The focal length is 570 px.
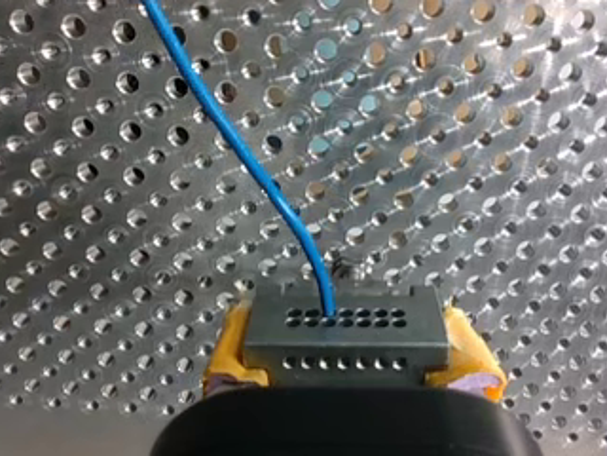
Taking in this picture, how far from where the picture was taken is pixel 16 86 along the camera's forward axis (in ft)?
0.811

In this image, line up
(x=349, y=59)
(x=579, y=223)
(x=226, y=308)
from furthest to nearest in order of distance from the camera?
(x=226, y=308), (x=579, y=223), (x=349, y=59)

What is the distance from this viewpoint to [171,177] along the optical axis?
259mm

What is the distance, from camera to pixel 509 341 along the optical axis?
28.4 centimetres

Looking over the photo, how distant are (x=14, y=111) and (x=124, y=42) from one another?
0.057 metres

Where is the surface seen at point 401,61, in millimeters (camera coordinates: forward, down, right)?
(234, -68, 40)

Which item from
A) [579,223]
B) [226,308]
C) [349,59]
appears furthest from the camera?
[226,308]

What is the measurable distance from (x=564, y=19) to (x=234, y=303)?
0.629 ft

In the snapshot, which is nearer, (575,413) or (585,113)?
(585,113)

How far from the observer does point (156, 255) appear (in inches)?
10.83

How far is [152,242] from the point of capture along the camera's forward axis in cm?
27.2

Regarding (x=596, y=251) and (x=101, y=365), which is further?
(x=101, y=365)

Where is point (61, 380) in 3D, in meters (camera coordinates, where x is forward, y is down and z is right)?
(0.307, 0.080, -0.126)

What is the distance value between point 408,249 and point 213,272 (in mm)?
94

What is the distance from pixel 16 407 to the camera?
316 mm

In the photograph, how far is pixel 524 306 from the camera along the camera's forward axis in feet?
0.905

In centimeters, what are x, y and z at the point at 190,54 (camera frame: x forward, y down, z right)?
(23.8, -7.0, -4.6)

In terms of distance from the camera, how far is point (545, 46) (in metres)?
0.228

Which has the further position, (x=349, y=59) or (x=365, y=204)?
(x=365, y=204)

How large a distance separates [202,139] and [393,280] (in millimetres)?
110

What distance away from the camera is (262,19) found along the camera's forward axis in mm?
231

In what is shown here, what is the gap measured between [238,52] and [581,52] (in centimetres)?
13.9

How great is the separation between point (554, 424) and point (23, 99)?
30.7cm
